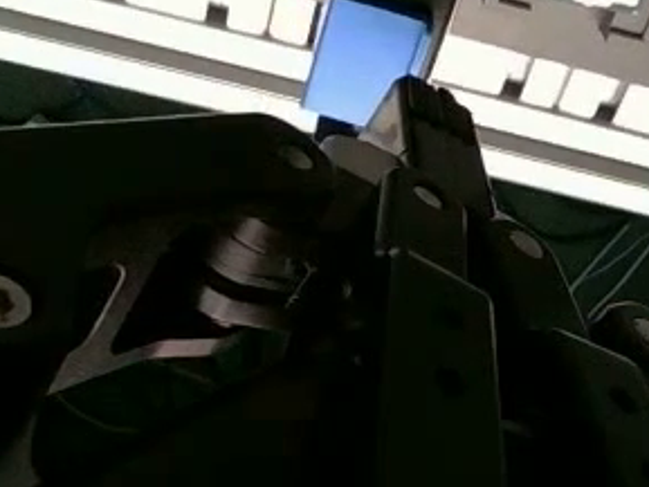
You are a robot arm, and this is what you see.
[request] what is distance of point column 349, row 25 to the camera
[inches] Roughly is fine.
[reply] Its depth is about 7 inches.
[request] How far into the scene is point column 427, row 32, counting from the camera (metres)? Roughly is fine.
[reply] Approximately 0.17 metres.
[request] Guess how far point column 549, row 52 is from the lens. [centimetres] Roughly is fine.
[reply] I'd say 33 centimetres.
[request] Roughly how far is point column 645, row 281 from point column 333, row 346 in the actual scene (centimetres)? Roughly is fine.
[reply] Around 145 centimetres.
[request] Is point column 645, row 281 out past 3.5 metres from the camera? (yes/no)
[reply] no
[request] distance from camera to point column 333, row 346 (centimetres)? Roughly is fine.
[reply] It's about 10 centimetres away.
